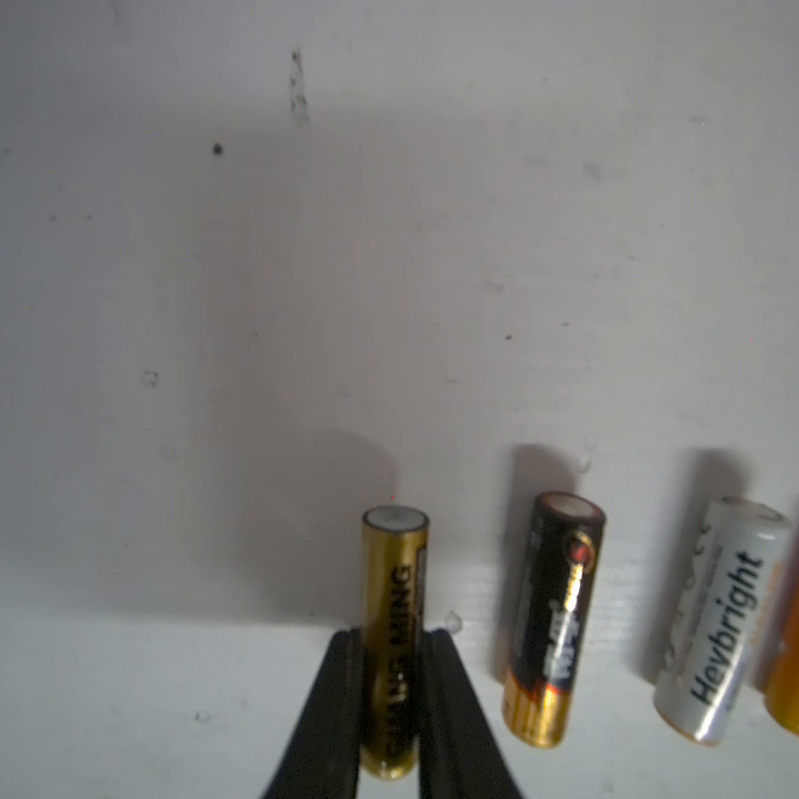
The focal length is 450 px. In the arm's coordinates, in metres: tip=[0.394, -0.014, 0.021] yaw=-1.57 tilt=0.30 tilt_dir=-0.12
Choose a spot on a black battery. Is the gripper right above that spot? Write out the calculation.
Black battery: pixel (556, 612)
Spot straight below the gripper: (395, 648)
Offset right in the image ≈ 0.032 m
Offset up in the image ≈ 0.011 m
Image right, in the arm's axes = (cos(yaw), sin(yaw)) = (cos(-1.57), sin(-1.57)) = (0.001, -1.000)
Image up, in the arm's axes = (-sin(yaw), cos(yaw)) = (1.000, 0.001)
Move = offset right × image right + offset up × image up = 0.032 × (0.001, -1.000) + 0.011 × (1.000, 0.001) = (0.011, -0.032) m
Goal = tip + move = (0.394, -0.014) + (0.011, -0.032) = (0.405, -0.046) m
Distance to move = √(0.011² + (-0.032)²) = 0.034 m
Lined up (within 0.02 m)? 0.034 ≥ 0.02, so no
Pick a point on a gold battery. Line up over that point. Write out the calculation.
Gold battery: pixel (394, 563)
Spot straight below the gripper: (395, 648)
Offset right in the image ≈ -0.001 m
Offset up in the image ≈ 0.025 m
Image right, in the arm's axes = (cos(yaw), sin(yaw)) = (cos(-1.57), sin(-1.57)) = (0.001, -1.000)
Image up, in the arm's axes = (-sin(yaw), cos(yaw)) = (1.000, 0.001)
Move = offset right × image right + offset up × image up = -0.001 × (0.001, -1.000) + 0.025 × (1.000, 0.001) = (0.025, 0.001) m
Goal = tip + move = (0.394, -0.014) + (0.025, 0.001) = (0.419, -0.013) m
Distance to move = √(0.025² + 0.001²) = 0.025 m
Lined up before moving (within 0.02 m)? 0.025 ≥ 0.02, so no
